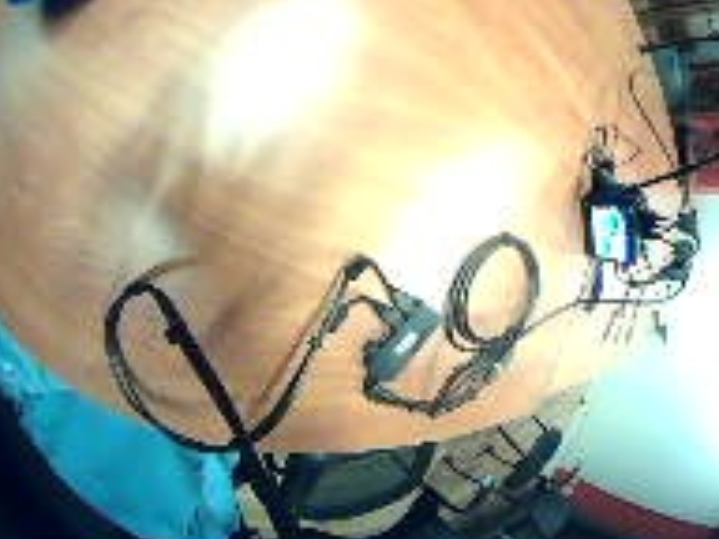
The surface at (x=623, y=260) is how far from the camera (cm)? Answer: 36 cm.
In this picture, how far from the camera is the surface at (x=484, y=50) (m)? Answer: 0.24 m.
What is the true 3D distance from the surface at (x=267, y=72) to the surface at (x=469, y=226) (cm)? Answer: Best guess: 26 cm.
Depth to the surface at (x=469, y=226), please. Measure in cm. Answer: Close to 31 cm.
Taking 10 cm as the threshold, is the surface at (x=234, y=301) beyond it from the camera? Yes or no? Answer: yes
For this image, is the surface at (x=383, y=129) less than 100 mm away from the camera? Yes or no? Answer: no
